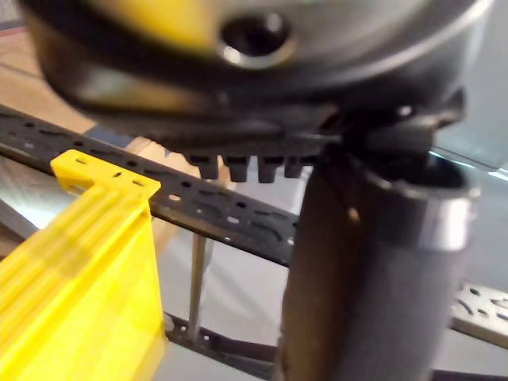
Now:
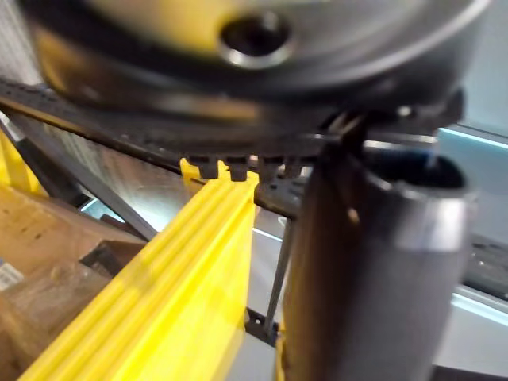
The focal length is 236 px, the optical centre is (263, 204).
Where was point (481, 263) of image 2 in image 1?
hidden
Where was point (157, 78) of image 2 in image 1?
moved
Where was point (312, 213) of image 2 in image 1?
on the gripper
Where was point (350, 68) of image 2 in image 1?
moved
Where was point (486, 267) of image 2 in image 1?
hidden
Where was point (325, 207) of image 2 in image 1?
on the gripper
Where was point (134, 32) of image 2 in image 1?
on the gripper
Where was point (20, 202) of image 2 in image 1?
out of view
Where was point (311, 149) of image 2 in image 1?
on the gripper
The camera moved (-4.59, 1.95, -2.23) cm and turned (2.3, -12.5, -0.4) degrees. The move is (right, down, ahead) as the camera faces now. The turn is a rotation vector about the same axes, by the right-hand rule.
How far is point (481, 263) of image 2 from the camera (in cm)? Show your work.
In image 1: hidden, so can't triangulate
Estimated depth ≈ 20.4 cm
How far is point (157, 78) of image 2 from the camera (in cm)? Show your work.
In image 1: it moved, so can't triangulate
Estimated depth ≈ 4.1 cm
